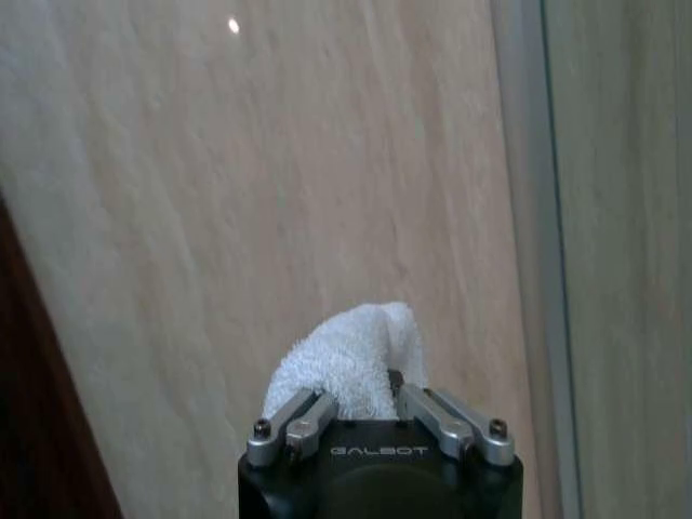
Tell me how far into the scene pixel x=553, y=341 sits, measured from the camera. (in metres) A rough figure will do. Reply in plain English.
Pixel x=553, y=341 has a depth from the camera of 0.40 metres.
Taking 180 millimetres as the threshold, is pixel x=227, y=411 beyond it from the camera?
Yes
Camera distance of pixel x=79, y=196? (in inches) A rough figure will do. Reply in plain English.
The depth of pixel x=79, y=196 is 13 inches.
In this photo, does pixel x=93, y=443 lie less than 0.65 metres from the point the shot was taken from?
Yes
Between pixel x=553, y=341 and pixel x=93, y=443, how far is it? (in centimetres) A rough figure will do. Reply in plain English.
Measured in 3D, the distance from pixel x=93, y=443 to pixel x=553, y=341 is 51 centimetres.
